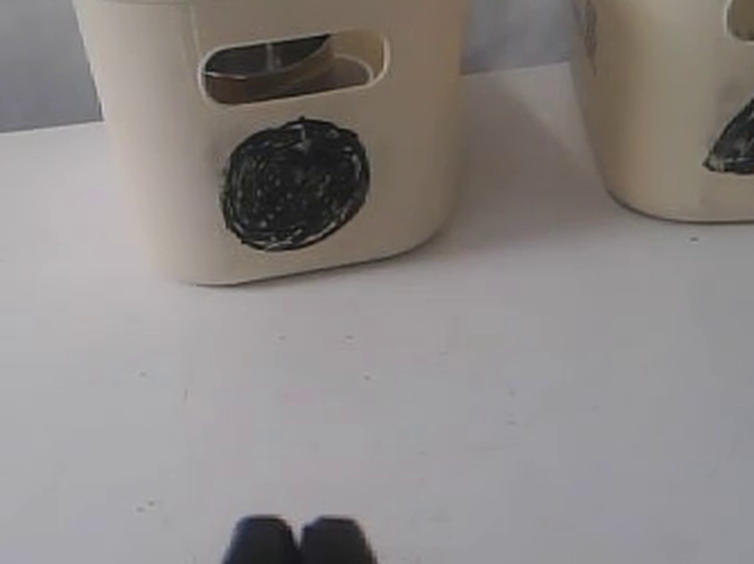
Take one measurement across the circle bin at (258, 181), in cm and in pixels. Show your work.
Real size ≈ 15.7 cm
Opposite edges: (98, 91), (458, 42)
Size in the image = sqrt((458 - 98)^2 + (91 - 42)^2) = 363 px
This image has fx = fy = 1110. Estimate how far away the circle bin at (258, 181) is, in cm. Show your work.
Distance = focal length * real size / size in the image = 1110 * 15.7 / 363 = 48.0 cm
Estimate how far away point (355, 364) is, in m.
0.464
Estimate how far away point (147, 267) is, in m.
0.552
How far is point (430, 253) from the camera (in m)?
0.536
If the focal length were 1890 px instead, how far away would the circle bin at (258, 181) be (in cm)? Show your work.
Distance = focal length * real size / size in the image = 1890 * 15.7 / 363 = 81.7 cm
